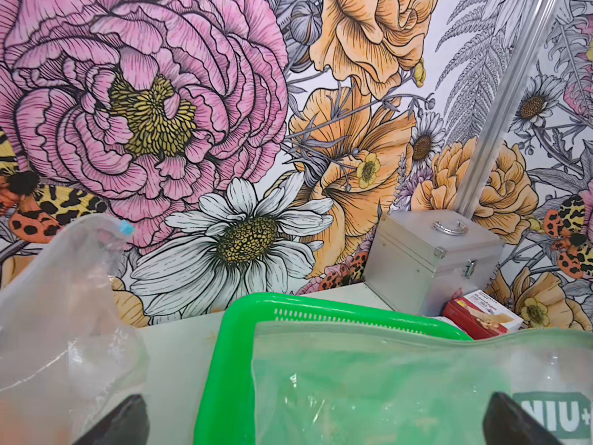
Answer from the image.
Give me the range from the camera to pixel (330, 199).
Looks like 24.8 in.
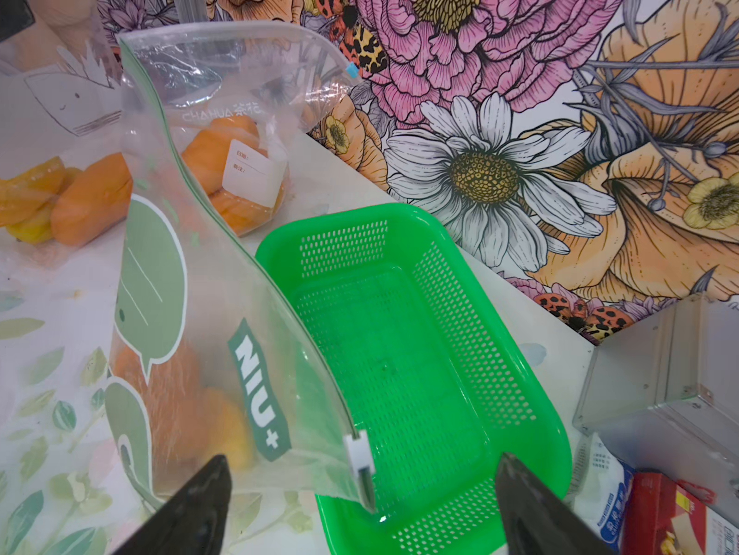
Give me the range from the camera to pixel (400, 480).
Looks like 14.0 in.
